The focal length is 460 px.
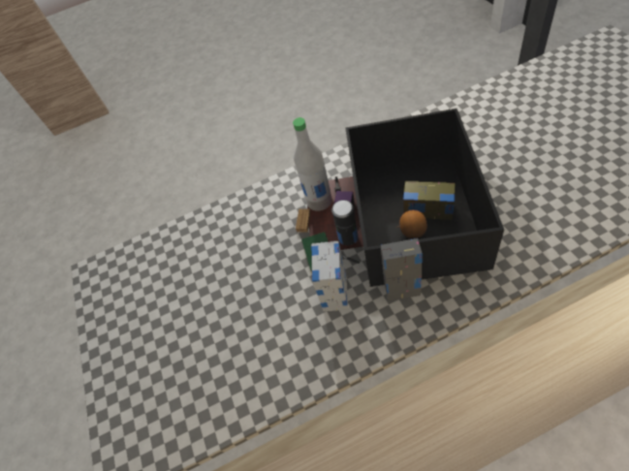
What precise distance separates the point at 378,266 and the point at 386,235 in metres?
0.171

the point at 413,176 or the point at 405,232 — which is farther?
the point at 413,176

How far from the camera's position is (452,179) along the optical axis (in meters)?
1.283

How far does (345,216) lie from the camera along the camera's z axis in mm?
1114

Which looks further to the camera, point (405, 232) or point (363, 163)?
point (363, 163)

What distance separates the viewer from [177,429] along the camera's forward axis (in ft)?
3.366

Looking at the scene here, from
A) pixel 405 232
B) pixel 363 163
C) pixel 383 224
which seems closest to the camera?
pixel 405 232

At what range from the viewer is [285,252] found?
1.244 metres

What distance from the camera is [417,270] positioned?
39.63 inches

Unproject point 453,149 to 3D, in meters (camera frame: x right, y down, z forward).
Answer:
(0.395, -0.244, 1.297)

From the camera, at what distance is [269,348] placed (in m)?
1.096

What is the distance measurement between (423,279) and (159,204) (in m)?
2.020

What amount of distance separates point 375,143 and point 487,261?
444mm

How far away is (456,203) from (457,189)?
4.8 centimetres

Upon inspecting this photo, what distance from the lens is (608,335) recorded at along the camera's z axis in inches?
30.56

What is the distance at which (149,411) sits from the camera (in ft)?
3.479

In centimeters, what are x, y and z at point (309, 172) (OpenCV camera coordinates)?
(-1.2, -16.1, 117.5)

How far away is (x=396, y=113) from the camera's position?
111.10 inches

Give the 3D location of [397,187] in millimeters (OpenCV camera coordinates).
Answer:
(238, -137, 1300)

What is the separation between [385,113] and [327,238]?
184.3 cm

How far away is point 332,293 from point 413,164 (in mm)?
513

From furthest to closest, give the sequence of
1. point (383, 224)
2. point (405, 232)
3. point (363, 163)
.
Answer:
point (363, 163), point (383, 224), point (405, 232)

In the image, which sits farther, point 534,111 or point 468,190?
point 534,111
